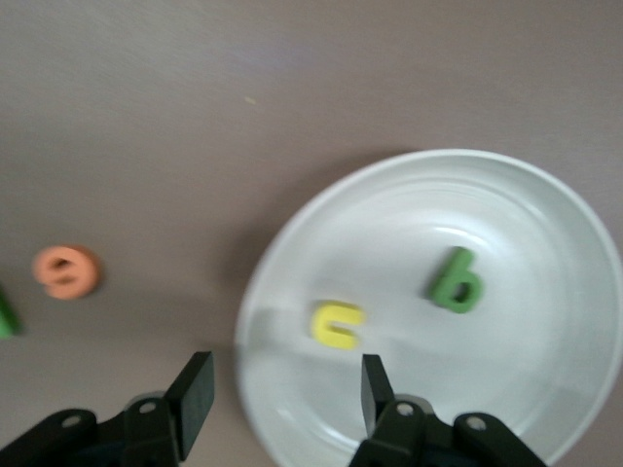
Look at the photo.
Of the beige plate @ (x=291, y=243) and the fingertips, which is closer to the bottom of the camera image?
The fingertips

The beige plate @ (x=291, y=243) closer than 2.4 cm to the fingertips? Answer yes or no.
No

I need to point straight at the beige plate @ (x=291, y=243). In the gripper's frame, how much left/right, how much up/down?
0.1 cm to the right and 5.4 cm up

